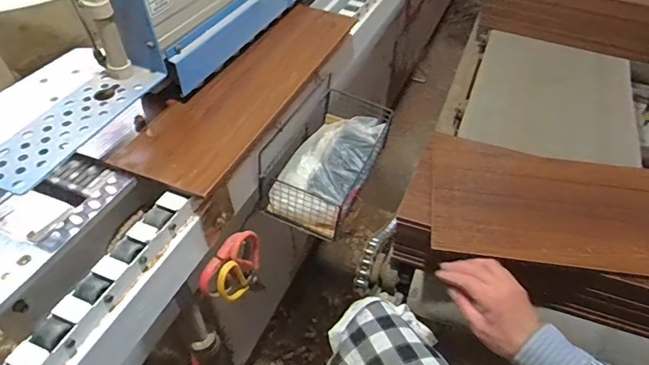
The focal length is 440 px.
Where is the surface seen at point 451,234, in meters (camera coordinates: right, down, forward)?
(0.186, 0.076, 0.624)

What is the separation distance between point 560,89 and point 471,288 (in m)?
1.007

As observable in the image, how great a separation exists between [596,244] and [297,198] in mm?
448

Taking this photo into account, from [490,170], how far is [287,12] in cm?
48.9

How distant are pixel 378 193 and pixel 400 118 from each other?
60.6 centimetres

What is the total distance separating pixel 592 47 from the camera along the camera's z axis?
4.382ft

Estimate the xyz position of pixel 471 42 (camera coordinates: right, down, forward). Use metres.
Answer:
(0.498, -0.472, 1.465)

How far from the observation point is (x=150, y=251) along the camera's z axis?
492 millimetres

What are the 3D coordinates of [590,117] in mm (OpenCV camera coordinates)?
(663, -163, 1054)

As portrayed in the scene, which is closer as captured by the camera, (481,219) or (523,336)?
(523,336)

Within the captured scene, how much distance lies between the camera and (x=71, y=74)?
0.664 m

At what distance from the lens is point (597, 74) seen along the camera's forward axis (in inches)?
49.10

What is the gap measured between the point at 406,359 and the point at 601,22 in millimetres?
1214

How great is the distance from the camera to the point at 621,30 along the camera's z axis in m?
1.246

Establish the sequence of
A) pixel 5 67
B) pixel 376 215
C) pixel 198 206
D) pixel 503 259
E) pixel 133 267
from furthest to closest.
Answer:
pixel 5 67 → pixel 376 215 → pixel 503 259 → pixel 198 206 → pixel 133 267

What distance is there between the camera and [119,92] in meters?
0.566

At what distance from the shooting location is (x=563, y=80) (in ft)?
4.173

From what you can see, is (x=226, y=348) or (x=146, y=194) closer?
(x=146, y=194)

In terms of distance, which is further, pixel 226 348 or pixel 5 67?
pixel 5 67

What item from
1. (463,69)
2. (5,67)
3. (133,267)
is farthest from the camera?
(5,67)

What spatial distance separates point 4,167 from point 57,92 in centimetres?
20.3

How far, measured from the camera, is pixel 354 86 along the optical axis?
1.572 m

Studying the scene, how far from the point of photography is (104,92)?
1.862ft
